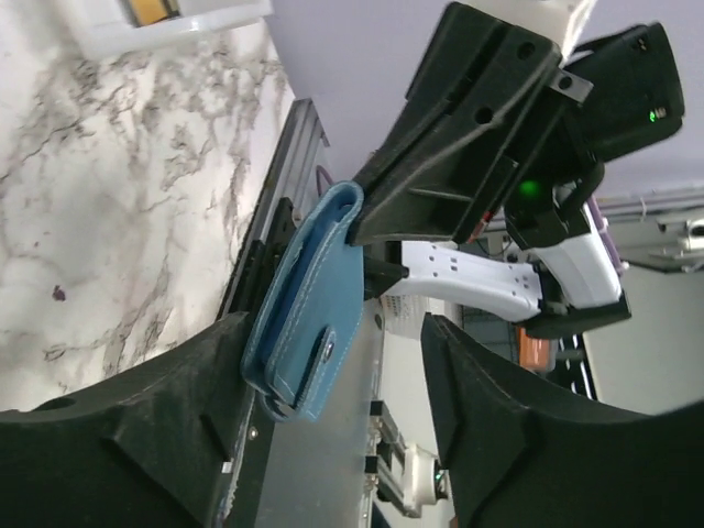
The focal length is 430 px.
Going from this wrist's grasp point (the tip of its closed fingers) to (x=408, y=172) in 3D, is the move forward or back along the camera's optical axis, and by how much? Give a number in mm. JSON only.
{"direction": "forward", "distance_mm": 29}

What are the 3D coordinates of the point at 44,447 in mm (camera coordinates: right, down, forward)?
(-38, 22, 53)

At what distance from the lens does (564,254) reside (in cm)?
40.8

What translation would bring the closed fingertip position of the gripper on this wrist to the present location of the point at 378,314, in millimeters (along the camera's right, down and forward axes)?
(62, 87, 872)

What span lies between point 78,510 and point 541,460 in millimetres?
68

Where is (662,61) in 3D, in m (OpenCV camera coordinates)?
(0.159, -0.108, 0.221)

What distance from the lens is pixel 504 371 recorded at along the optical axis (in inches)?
3.59

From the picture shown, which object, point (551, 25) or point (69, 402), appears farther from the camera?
point (551, 25)

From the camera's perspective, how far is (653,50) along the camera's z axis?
222mm

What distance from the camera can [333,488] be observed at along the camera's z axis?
2.120 ft

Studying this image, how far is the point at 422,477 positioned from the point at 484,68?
1104mm

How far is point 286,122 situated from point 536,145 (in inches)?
17.82

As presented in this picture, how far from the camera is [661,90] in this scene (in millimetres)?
225

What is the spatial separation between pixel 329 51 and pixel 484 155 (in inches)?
18.85

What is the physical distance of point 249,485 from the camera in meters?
0.42

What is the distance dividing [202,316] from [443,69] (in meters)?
0.28

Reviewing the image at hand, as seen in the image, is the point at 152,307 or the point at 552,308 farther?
the point at 552,308

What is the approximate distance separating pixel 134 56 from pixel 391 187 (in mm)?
264

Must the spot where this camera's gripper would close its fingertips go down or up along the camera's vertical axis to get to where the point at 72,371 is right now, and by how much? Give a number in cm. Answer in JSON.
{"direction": "down", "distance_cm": 4.1}

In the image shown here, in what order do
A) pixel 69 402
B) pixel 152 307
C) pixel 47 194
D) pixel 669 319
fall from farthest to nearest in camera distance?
1. pixel 669 319
2. pixel 152 307
3. pixel 47 194
4. pixel 69 402

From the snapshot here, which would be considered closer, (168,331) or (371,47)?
(168,331)

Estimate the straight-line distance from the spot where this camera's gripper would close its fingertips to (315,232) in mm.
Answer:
32

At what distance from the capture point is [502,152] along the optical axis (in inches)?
8.05

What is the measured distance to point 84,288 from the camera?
26.3 centimetres

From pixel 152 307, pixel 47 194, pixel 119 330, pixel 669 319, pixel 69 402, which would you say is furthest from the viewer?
pixel 669 319

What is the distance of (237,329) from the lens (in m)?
0.14

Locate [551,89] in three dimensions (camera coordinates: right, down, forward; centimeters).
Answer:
(9.0, -8.3, 19.6)
